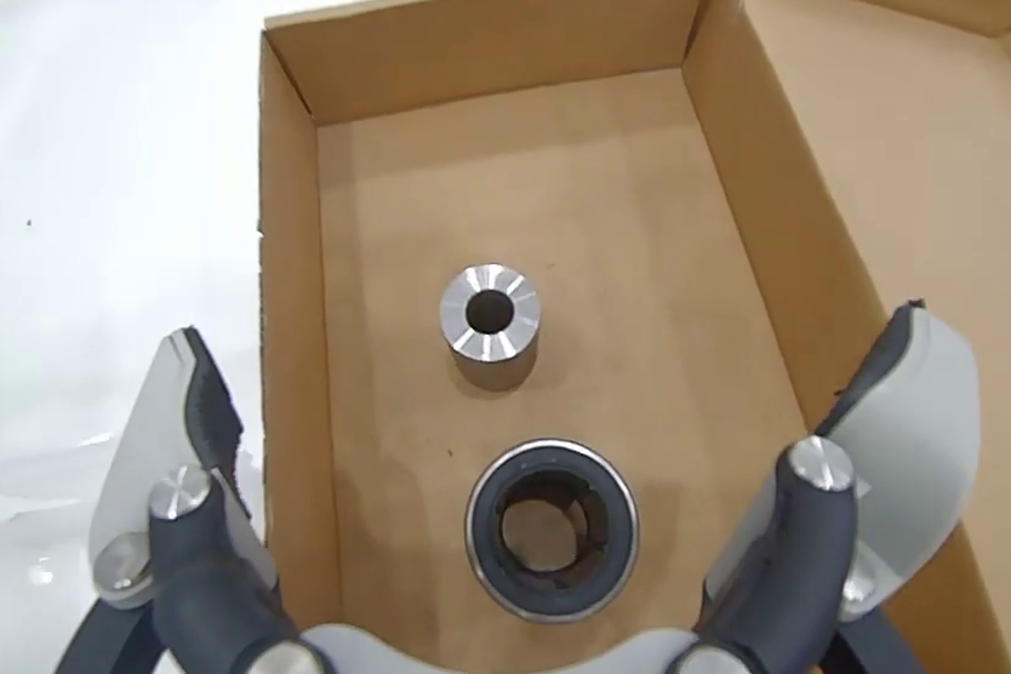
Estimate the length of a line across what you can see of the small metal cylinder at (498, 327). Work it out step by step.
Real size ~ 3.5 cm
Edges: (441, 327), (538, 327)
Size in the image = 538 - 441 = 97 px
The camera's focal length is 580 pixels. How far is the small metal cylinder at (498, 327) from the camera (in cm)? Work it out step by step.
Depth = focal length * real size / size in the image = 580 * 3.5 / 97 = 20.9 cm
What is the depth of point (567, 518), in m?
0.226
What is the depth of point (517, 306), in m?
0.213
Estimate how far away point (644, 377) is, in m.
0.252
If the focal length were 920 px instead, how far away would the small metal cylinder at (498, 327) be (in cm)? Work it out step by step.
Depth = focal length * real size / size in the image = 920 * 3.5 / 97 = 33.2 cm
